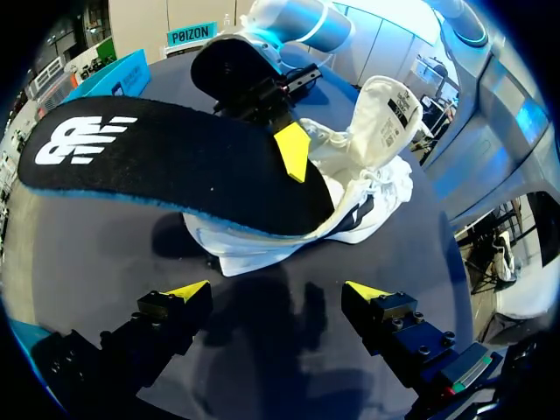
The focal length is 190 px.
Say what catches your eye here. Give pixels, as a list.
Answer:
- insole (175, 165)

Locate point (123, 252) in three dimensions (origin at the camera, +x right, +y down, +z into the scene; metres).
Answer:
(-0.202, 0.050, 0.176)

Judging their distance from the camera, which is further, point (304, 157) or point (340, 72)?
point (340, 72)

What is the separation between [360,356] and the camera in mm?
154

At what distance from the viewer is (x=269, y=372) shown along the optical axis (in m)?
0.142

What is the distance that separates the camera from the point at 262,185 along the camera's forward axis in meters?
0.102

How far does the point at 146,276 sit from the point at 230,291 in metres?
0.106

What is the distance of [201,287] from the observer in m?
0.095

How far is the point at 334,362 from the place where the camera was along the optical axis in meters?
0.150

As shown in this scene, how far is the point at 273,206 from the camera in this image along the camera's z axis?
4.00 inches

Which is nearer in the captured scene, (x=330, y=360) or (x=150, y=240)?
(x=330, y=360)

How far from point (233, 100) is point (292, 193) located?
0.124 meters

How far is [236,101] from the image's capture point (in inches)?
6.32

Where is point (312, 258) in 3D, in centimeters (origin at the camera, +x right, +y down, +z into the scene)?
(3.9, 5.0, 20.3)

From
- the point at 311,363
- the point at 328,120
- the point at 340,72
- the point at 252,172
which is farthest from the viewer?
the point at 340,72

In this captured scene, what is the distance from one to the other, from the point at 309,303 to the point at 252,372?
0.101 meters

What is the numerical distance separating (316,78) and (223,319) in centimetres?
26.1

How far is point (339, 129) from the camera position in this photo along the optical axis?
1.032 ft
